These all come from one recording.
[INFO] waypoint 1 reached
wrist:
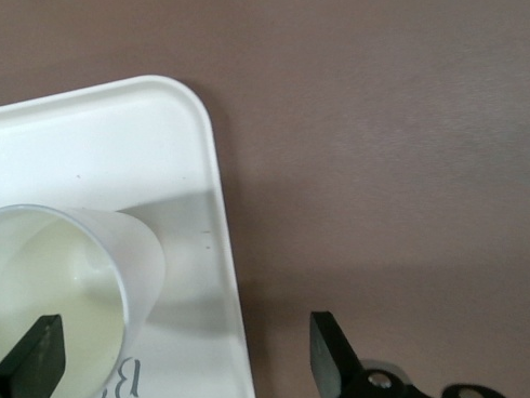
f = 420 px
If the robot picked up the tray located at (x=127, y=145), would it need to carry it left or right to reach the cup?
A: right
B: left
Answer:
B
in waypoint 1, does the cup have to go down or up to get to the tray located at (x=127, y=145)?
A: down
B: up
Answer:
B
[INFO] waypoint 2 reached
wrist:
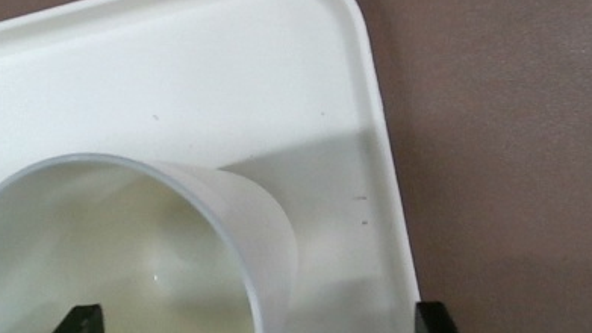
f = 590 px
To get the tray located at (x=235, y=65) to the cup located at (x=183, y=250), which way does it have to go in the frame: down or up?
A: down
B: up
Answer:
A
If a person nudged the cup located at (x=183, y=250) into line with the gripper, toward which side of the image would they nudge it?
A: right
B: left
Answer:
A
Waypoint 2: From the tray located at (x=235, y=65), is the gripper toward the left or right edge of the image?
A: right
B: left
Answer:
A
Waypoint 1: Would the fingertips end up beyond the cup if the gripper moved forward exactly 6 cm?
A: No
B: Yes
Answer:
B
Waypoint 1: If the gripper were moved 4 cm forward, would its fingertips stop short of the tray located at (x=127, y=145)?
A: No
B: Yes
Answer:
B
